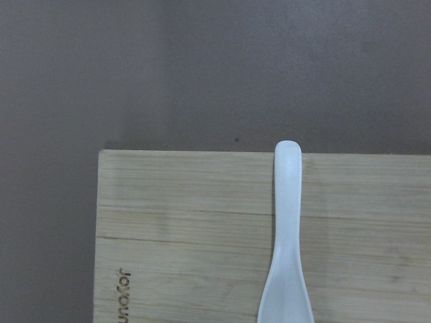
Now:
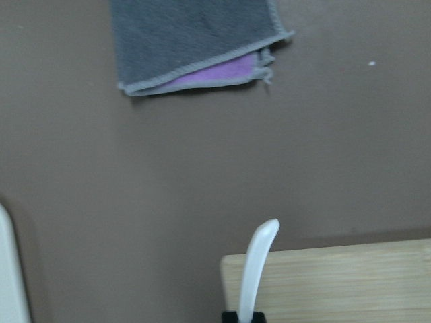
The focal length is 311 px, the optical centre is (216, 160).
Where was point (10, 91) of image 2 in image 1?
out of view
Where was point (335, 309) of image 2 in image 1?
[201, 207]
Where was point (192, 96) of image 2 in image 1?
out of view
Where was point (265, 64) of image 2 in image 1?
out of view
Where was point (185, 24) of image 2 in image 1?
out of view
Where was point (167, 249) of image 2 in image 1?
[58, 140]
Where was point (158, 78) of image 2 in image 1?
out of view
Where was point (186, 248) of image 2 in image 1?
[76, 141]
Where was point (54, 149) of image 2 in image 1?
out of view
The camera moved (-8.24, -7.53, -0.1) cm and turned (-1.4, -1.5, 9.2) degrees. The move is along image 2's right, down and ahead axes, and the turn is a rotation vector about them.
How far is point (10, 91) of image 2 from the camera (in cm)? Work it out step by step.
Same point in image 1: out of view, so can't triangulate
Depth ≈ 27.7 cm
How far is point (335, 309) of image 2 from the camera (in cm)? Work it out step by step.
Same point in image 1: (201, 207)
Lens distortion: small
With the camera's turn undone = (201, 207) rotated by (1.4, 1.5, -9.2) degrees = (216, 200)
Parallax in x = 216 - 335 = -119 px
Pixels from centre = 216 - 216 = 0 px
Depth = (focal length * move right - pixels from centre * move ahead) / parallax = (311 * (-8.24) - 0 * (-0.1)) / (-119) = (-2562.64 - 0) / (-119) = -2562.64 / (-119) = 21.5 cm
